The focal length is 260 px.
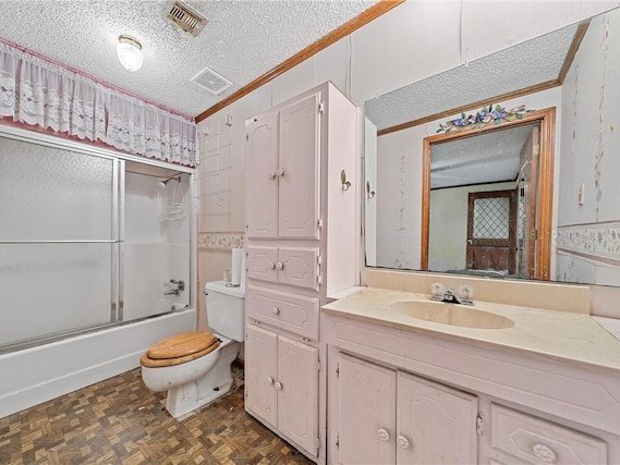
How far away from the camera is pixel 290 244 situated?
1.32 metres

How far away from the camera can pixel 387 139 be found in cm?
144

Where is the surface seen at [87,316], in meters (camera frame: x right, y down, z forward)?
(-1.88, 0.71, 2.04)

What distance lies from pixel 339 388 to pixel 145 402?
4.67 ft

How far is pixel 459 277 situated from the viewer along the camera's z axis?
122 cm

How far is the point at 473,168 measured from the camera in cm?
125

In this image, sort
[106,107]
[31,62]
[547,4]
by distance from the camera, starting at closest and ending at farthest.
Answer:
[547,4] → [31,62] → [106,107]

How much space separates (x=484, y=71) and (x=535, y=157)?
0.44 m

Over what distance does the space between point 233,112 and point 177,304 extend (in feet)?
6.37

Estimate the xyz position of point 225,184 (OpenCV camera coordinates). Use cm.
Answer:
(-78, -44, 228)

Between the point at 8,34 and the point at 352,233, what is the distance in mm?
2373

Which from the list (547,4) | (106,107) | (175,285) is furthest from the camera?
(175,285)

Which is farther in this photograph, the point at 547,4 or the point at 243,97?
the point at 243,97

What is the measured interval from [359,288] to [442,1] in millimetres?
1465

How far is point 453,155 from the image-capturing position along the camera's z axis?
1290 millimetres

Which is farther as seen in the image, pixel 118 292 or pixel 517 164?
pixel 118 292

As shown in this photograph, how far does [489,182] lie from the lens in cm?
122

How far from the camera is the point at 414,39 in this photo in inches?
52.7

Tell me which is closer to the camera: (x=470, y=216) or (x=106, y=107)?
(x=470, y=216)

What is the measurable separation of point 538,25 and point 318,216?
3.85ft

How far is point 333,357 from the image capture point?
1.10 m

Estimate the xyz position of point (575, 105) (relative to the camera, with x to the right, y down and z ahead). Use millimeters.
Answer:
(1008, -486, 1038)

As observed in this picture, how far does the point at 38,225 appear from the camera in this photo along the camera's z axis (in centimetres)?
186
